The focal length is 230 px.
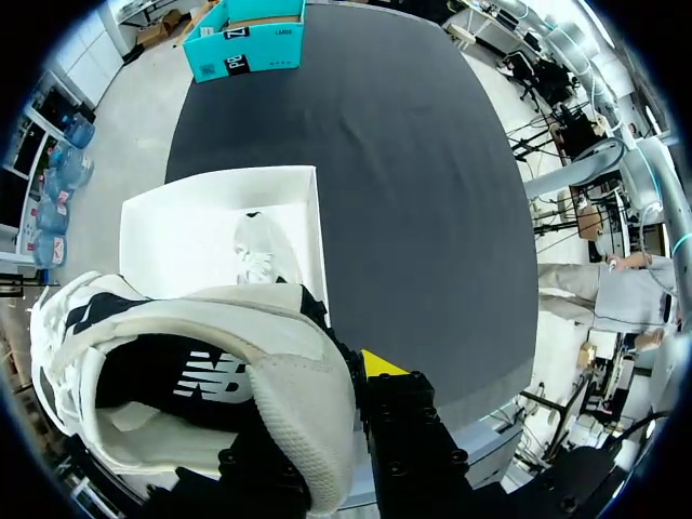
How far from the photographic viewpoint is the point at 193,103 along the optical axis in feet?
1.198

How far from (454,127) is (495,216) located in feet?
0.891

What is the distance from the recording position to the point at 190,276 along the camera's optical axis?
0.353 meters

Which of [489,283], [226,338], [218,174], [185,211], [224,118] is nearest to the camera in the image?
[226,338]

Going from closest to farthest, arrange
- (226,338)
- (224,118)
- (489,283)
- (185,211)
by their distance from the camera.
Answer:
(226,338), (185,211), (224,118), (489,283)

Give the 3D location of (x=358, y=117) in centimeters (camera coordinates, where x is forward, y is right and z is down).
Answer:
(44.0, 3.2, -33.5)

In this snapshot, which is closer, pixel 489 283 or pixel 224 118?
pixel 224 118

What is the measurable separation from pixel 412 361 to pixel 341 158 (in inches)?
17.35

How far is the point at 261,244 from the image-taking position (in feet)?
1.057

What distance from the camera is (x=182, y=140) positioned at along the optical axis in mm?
360

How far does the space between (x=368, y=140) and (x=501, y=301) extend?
511mm

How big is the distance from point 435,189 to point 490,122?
0.423 metres

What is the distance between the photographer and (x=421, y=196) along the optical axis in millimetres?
454

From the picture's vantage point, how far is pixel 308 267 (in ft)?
1.316

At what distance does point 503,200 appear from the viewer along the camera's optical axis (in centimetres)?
50.9

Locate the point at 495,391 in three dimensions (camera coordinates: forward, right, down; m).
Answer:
(0.480, 0.441, 0.370)

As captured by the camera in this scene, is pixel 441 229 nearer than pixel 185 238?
No

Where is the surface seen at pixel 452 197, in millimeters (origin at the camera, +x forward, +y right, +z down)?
(471, 250, -157)

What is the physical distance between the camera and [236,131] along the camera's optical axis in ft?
1.270

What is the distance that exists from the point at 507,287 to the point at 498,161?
372 mm

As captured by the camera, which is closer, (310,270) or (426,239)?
(310,270)

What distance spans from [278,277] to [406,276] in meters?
0.243

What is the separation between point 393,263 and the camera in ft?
1.419
